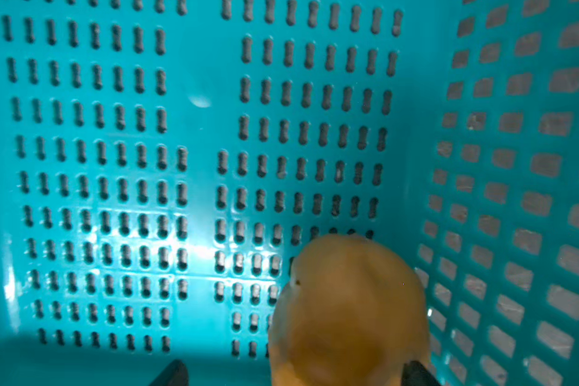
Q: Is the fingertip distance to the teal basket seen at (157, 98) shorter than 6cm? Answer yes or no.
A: No.
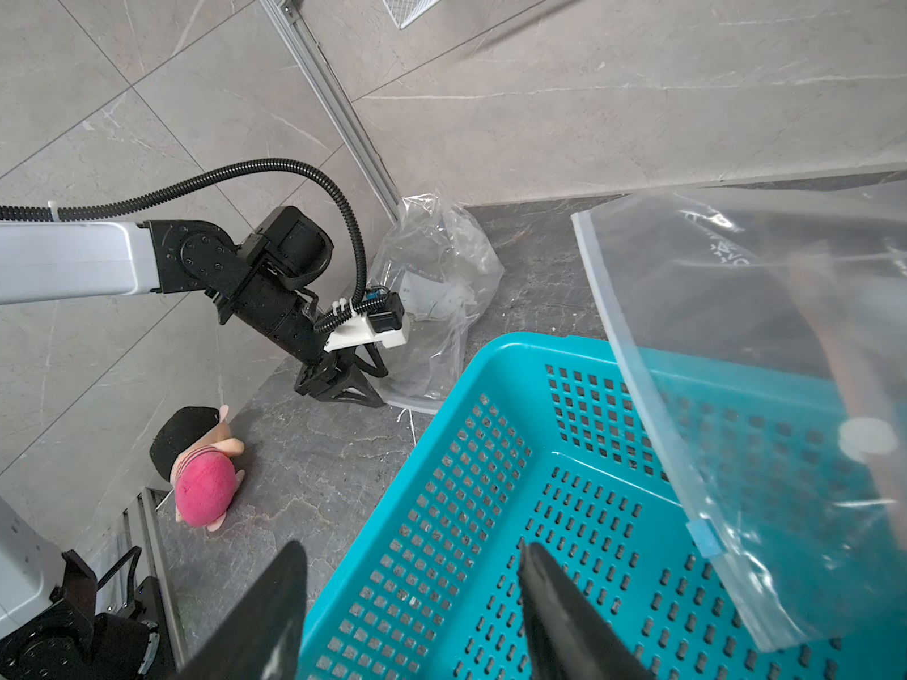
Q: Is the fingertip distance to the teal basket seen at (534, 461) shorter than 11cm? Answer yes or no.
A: No.
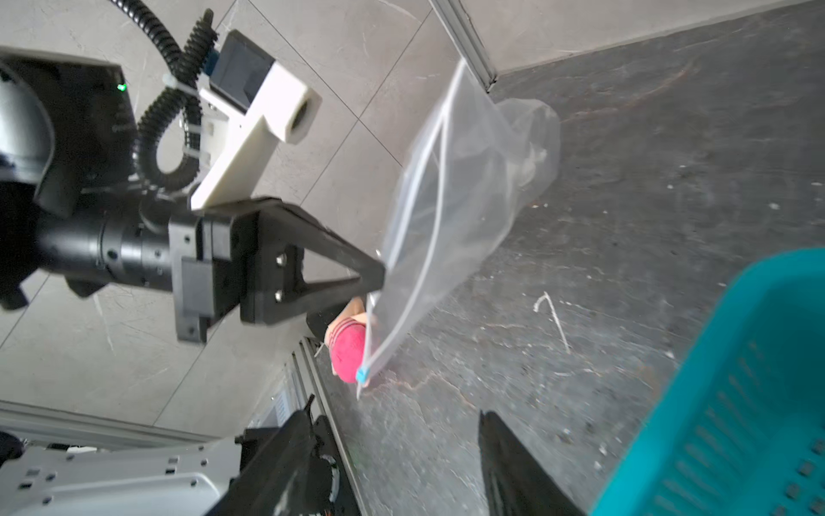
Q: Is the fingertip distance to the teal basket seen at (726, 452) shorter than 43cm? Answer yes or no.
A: Yes.
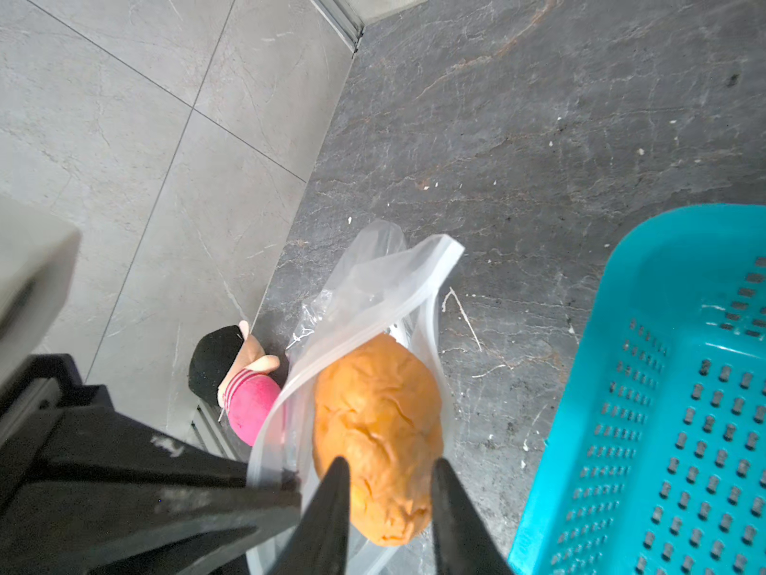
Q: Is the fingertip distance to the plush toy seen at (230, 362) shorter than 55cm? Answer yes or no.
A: Yes.
